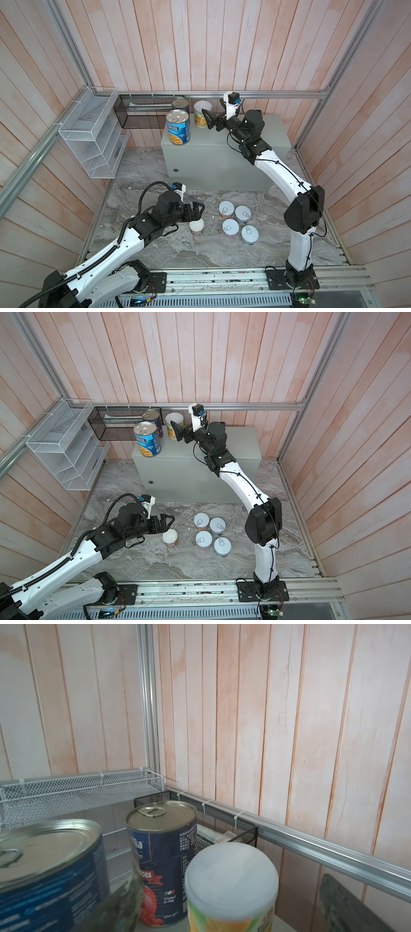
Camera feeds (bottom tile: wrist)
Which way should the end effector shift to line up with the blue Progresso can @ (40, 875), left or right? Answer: For the blue Progresso can @ (40, 875), it's left.
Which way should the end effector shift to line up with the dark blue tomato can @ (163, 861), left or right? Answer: For the dark blue tomato can @ (163, 861), it's left.
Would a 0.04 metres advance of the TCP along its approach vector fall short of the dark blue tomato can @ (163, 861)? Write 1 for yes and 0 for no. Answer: 1
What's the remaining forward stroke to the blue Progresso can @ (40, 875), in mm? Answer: 9 millimetres more.
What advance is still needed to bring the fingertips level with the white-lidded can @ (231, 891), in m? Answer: 0.019 metres more.
